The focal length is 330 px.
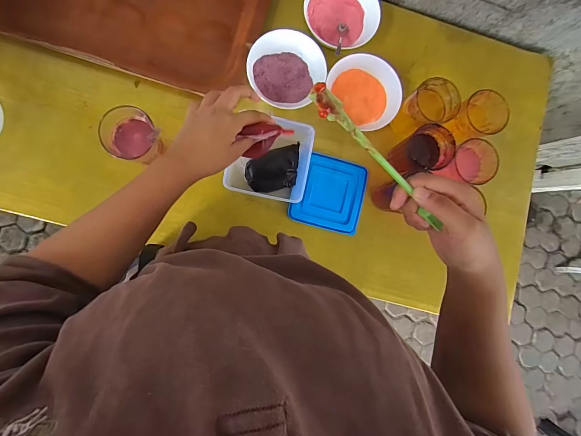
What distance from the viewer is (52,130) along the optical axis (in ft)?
1.87

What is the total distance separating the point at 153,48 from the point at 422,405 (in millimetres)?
670

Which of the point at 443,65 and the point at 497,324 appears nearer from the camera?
the point at 497,324

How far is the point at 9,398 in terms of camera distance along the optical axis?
0.18 meters

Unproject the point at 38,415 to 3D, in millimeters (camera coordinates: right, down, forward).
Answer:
(-134, 104, 174)

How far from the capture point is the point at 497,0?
640 mm

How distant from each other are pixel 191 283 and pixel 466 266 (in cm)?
25.4

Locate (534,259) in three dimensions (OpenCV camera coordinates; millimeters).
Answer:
(1143, 189, 1643)

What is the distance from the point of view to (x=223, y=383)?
0.18 meters

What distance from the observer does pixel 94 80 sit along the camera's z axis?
57.8cm

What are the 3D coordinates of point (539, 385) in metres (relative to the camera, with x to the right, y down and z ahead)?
(1.162, 0.782, 1.667)

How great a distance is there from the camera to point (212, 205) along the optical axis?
2.021ft

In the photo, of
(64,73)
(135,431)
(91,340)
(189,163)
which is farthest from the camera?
(64,73)

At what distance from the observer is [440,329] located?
1.299 ft

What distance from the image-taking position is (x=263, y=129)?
431 millimetres

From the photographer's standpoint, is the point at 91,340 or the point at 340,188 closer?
the point at 91,340

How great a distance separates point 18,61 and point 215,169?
0.47 m

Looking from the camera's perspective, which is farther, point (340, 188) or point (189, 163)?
point (340, 188)

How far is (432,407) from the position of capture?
9.16 inches

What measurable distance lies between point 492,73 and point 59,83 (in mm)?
852

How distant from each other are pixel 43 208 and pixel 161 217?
0.33 m

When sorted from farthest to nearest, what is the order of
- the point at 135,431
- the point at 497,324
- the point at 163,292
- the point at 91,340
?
the point at 497,324
the point at 163,292
the point at 91,340
the point at 135,431

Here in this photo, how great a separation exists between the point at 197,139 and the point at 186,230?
133 millimetres
